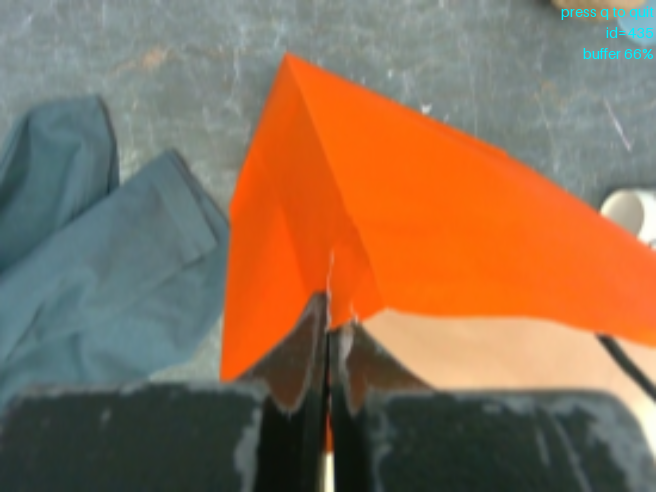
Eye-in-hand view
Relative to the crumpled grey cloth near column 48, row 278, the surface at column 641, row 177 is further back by 191 millimetres.
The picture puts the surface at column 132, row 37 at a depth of 326 millimetres.
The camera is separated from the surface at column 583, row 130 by 454 millimetres.
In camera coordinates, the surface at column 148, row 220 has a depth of 330 millimetres.
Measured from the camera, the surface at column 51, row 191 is 319 millimetres away.
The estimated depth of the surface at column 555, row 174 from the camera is 454 millimetres.
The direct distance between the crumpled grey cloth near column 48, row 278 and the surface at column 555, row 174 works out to 460 millimetres.
